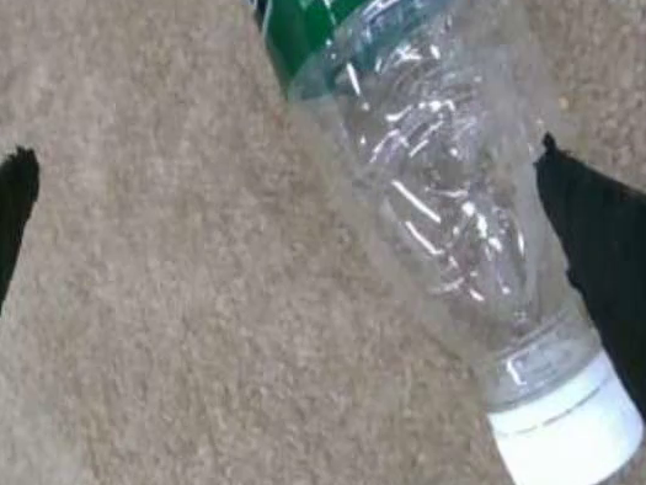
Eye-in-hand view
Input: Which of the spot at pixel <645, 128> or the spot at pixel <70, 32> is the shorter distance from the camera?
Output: The spot at pixel <645, 128>.
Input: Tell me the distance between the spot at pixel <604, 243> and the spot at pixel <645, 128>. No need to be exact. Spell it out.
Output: Eight centimetres.
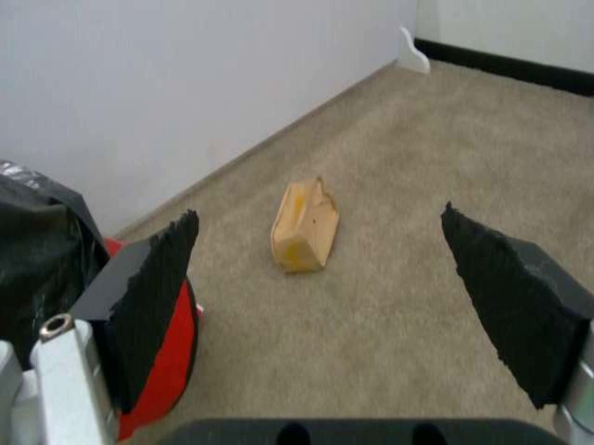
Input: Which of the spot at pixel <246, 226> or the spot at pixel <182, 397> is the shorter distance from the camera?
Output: The spot at pixel <182, 397>.
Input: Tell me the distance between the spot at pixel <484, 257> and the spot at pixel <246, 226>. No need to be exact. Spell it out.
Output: Sixty-five centimetres.
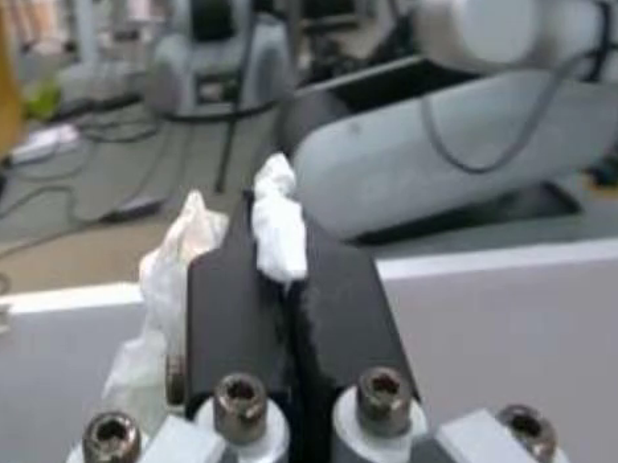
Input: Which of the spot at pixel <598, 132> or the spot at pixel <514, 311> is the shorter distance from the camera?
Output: The spot at pixel <514, 311>.
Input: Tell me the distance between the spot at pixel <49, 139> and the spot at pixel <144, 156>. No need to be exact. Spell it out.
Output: Forty-seven centimetres.
